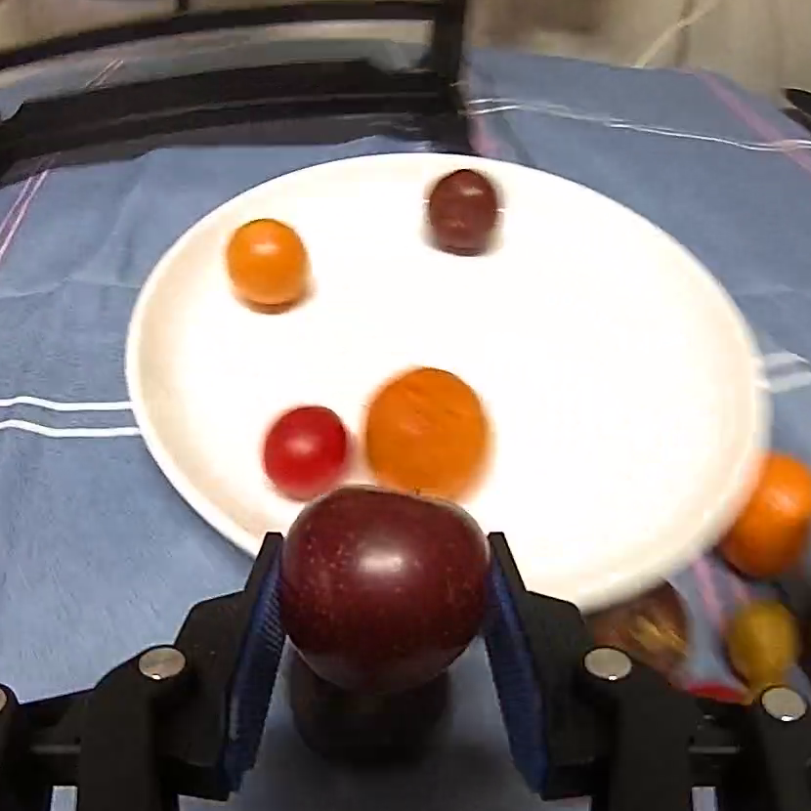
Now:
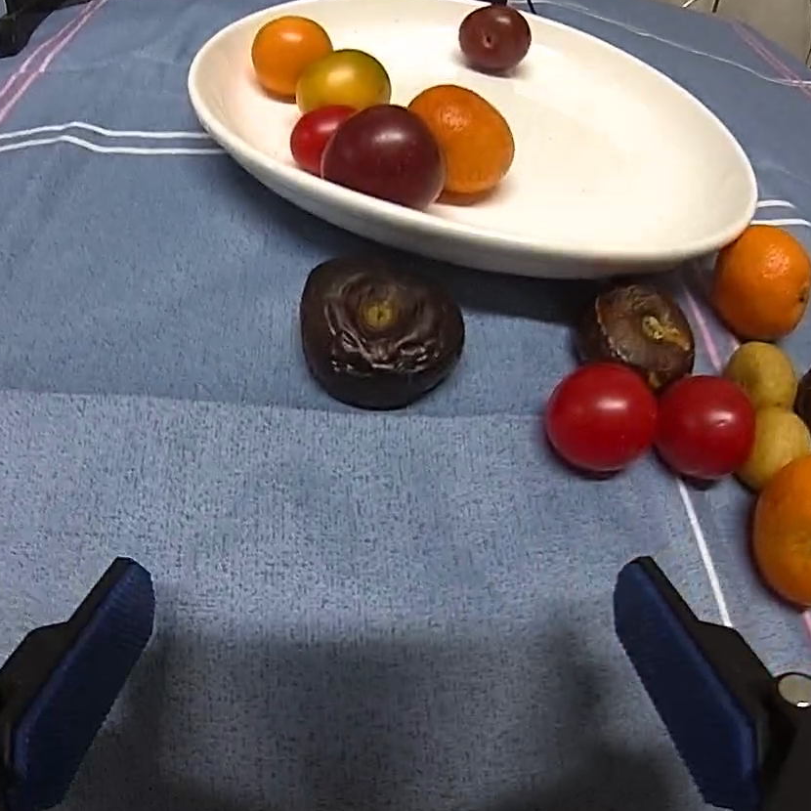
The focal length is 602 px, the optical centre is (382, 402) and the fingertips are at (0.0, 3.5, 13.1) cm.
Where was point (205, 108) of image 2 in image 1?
[147, 410]
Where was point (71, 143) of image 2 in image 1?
[21, 429]
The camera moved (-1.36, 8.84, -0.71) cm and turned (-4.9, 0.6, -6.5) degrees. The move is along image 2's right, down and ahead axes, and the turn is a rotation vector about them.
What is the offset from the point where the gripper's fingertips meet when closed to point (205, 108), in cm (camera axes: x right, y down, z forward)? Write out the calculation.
Match in image 1: (147, 410)
Lens distortion: too large to triangulate
Depth by eye ≈ 19.0 cm
Right of the camera ≈ -6.3 cm
Down from the camera ≈ -10.5 cm
From the fingertips = (right, down, depth) − fingertips = (-6.3, -10.5, 19.0) − (0.0, 3.5, 13.1) = (-6.3, -14.0, 5.9) cm
Is that point where the fingertips would close? no
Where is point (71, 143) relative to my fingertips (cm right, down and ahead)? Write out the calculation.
Match in image 1: (21, 429)
Lens distortion: too large to triangulate
Depth by eye ≈ 22.3 cm
Right of the camera ≈ -13.8 cm
Down from the camera ≈ -11.5 cm
From the fingertips = (right, down, depth) − fingertips = (-13.8, -11.5, 22.3) − (0.0, 3.5, 13.1) = (-13.8, -15.0, 9.2) cm
Is that point where the fingertips would close? no
